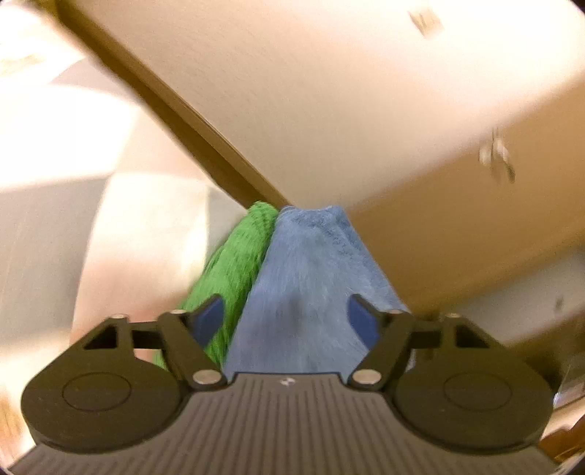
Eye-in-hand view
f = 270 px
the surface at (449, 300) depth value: 46.9 in
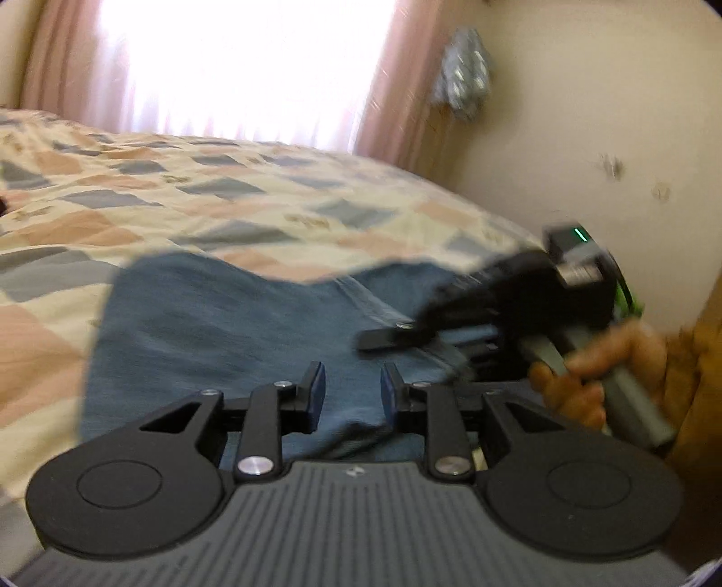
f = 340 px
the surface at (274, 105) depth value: 65.0 in
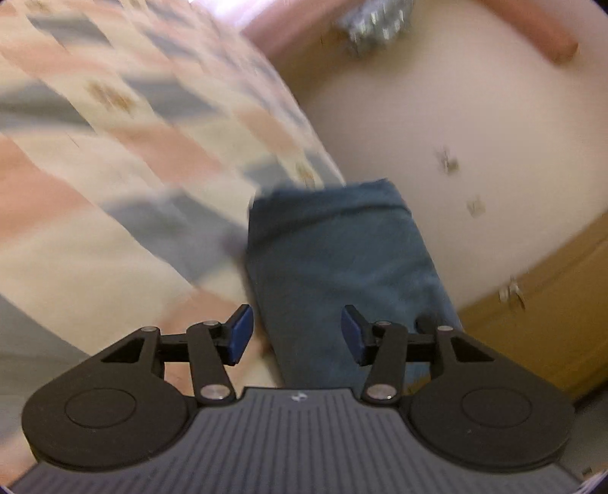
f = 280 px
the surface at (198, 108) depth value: 17.7 in
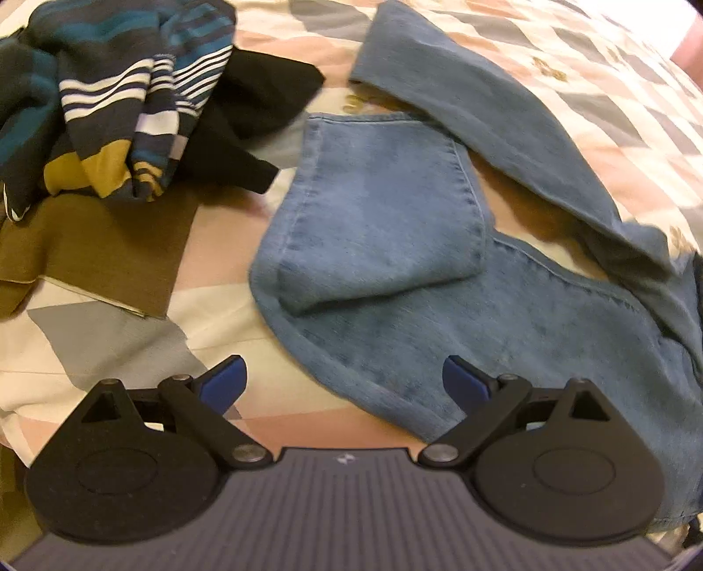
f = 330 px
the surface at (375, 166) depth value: 10.9 in
